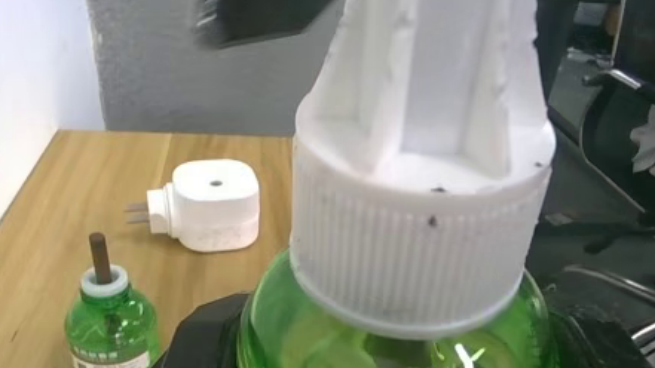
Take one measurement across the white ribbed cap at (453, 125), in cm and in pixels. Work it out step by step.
Actual span ≈ 2.6 cm
Edges: (296, 120), (551, 129)
Span in the image = √((551 − 296)² + (129 − 120)²) = 255 px
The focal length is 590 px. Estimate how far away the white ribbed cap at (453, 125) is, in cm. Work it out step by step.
Depth = focal length × actual span ÷ span in the image = 590 × 2.6 ÷ 255 = 6.0 cm
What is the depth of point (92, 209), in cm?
43.6
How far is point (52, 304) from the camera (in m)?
0.346
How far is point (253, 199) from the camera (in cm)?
37.7
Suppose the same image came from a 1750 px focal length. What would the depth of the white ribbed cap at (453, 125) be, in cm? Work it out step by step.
Depth = focal length × actual span ÷ span in the image = 1750 × 2.6 ÷ 255 = 17.8 cm
